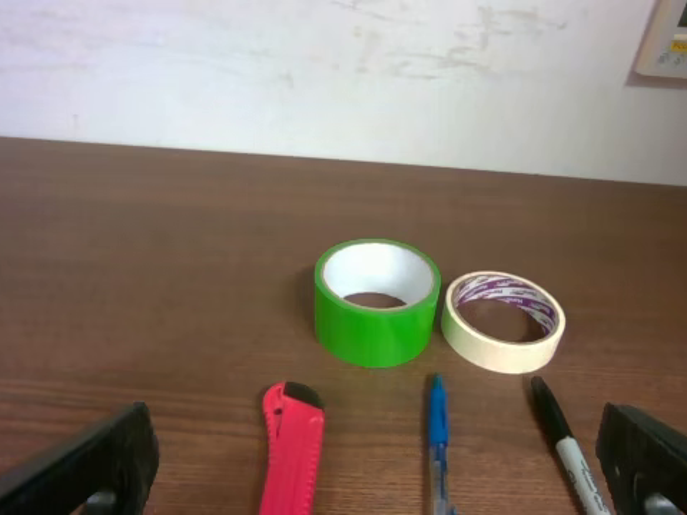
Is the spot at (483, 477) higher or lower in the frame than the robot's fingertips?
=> The spot at (483, 477) is lower in the frame.
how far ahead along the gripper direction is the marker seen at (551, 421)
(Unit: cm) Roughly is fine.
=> Roughly 15 cm.
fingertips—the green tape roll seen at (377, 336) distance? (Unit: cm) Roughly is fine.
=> Distance is 21 cm.
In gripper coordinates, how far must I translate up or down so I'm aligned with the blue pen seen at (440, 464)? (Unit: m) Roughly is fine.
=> Shift 0.14 m down.
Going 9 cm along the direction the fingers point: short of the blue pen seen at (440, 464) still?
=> yes
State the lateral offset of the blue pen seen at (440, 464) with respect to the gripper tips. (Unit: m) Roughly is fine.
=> My estimate is 0.03 m right.
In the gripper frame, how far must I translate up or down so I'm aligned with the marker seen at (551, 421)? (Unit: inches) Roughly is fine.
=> Move the gripper 6 in down.
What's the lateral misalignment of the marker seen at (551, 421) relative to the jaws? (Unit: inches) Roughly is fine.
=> For the marker seen at (551, 421): 4 in right.
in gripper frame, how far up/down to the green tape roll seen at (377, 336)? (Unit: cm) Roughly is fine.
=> Move 10 cm down.
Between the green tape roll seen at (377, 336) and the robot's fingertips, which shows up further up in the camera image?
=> In the camera image, the green tape roll seen at (377, 336) appears further up.
